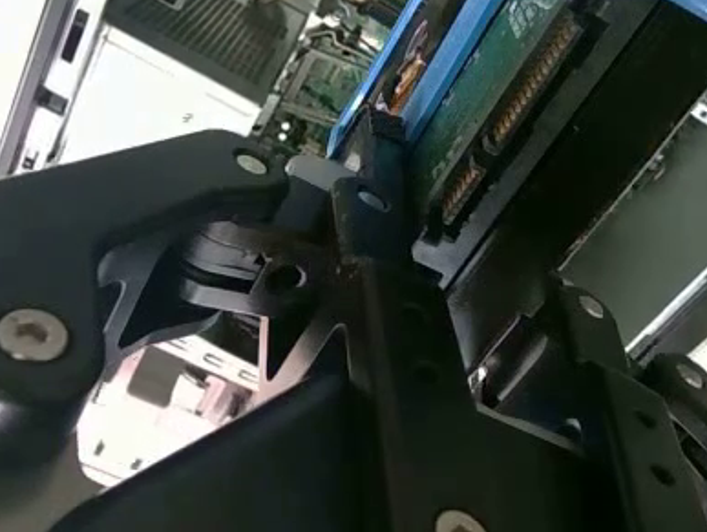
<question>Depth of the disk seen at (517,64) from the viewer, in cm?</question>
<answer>It's about 12.1 cm away.</answer>
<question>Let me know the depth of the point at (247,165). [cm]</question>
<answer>Close to 10.9 cm.</answer>
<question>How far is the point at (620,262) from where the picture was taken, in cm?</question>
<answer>Looks like 47.2 cm.</answer>
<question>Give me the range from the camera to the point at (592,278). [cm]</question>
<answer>Around 49.5 cm.</answer>
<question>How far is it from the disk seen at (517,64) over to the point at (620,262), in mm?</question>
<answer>That's roughly 383 mm.</answer>
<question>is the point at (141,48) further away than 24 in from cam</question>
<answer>No</answer>
